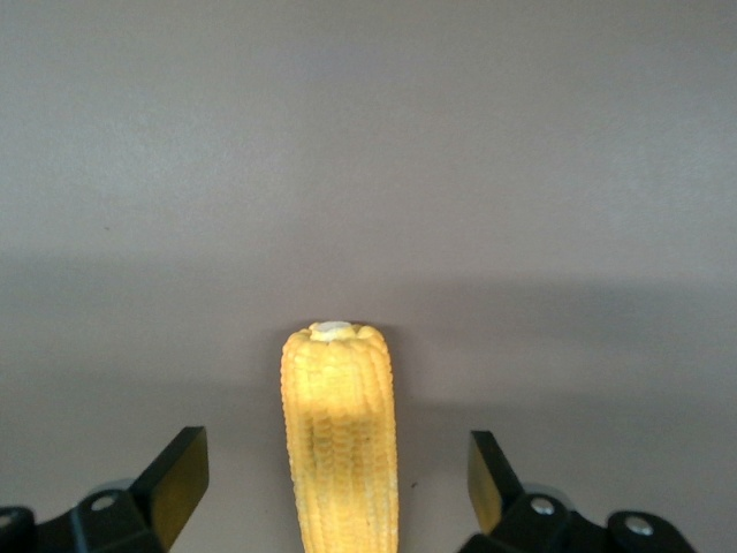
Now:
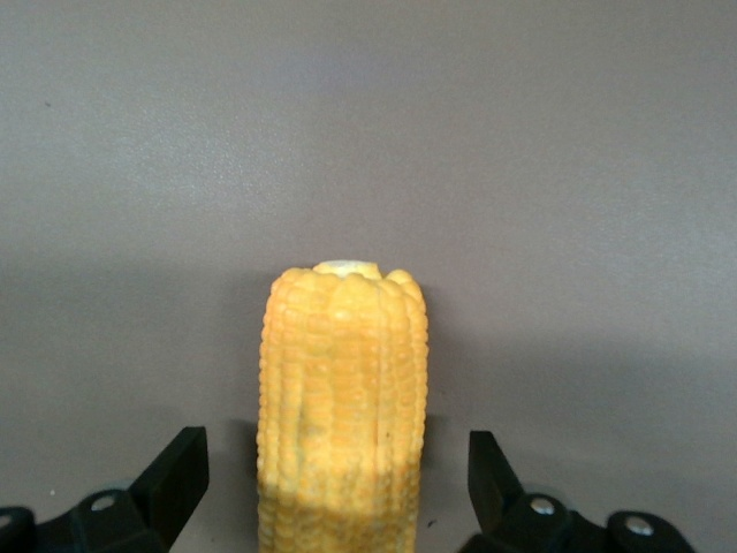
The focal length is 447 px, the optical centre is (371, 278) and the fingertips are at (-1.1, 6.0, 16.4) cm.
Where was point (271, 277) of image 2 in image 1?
[282, 332]
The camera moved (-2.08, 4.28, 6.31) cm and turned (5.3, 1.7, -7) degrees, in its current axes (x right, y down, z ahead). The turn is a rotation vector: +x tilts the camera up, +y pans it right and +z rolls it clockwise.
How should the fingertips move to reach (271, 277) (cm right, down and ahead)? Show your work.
Same point in image 1: (282, 332)
Lens distortion: small
Without the rotation = (282, 332) rotated by (-5.3, -1.7, 7) degrees = (258, 363)
Parallax in y = 363 − 277 = 86 px
Pixels from centre = 363 − 278 = 85 px
Depth = (focal length × move down − pixels from centre × move ahead) / parallax = (447 × 4.28 − 85 × 6.31) / 86 = (1913.16 − 536.35) / 86 = 1376.81 / 86 = 16.0 cm
Right of the camera = (x − centre x) × depth / focal length = (271 − 371) × 16.0 / 447 = -3.6 cm
Down from the camera = (y − centre y) × depth / focal length = (277 − 278) × 16.0 / 447 = 0.0 cm
Offset = (right, down, depth) − fingertips = (-3.6, 0.0, 16.0) − (-1.1, 6.0, 16.4) = (-2.5, -6.0, -0.4) cm
Between the fingers? no
